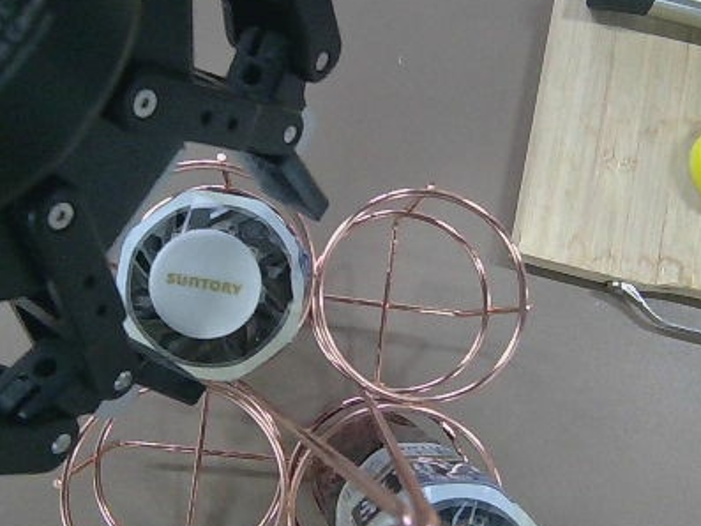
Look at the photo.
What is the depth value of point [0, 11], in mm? 95 millimeters
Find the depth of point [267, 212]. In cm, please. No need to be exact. 25 centimeters
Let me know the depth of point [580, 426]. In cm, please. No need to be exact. 47 centimeters
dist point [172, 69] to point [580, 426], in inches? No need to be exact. 15 inches
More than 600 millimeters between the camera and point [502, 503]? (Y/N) N
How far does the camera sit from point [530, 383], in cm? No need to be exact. 47 centimeters
